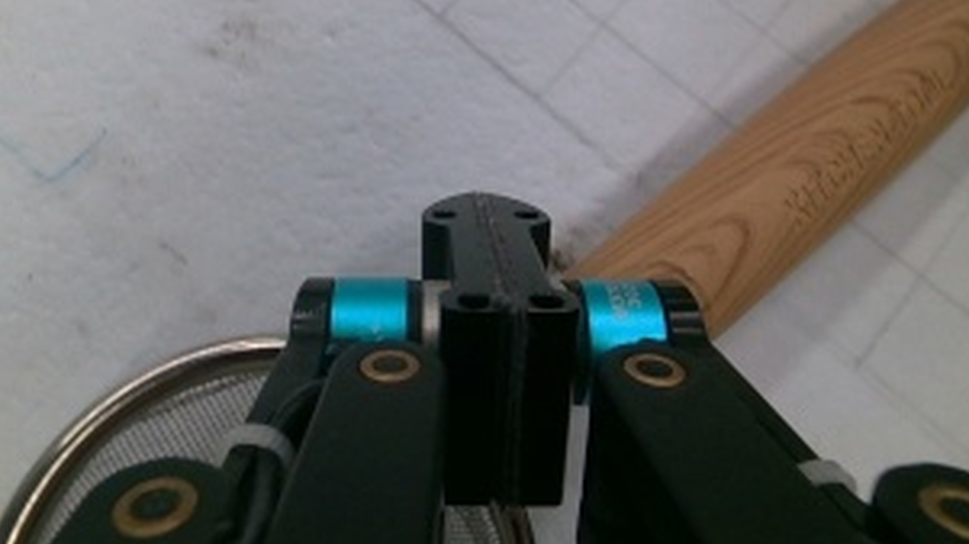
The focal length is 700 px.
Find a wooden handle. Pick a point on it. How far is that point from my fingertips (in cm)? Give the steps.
Where the fingertips would meet: pixel (471, 267), depth ≈ 11.4 cm
Wooden handle: pixel (828, 159), depth ≈ 10.9 cm
Ahead = object depth − fingertip depth = 10.9 − 11.4 = -0.5 cm
Right of the fingertips ≈ 5.6 cm
Down from the fingertips ≈ -1.7 cm
Distance = √(ahead² + right² + down²) = √((-0.5)² + 5.6² + (-1.7)²) = 5.9 cm
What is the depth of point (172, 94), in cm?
12.6
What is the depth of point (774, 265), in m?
0.099
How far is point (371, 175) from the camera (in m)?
0.124
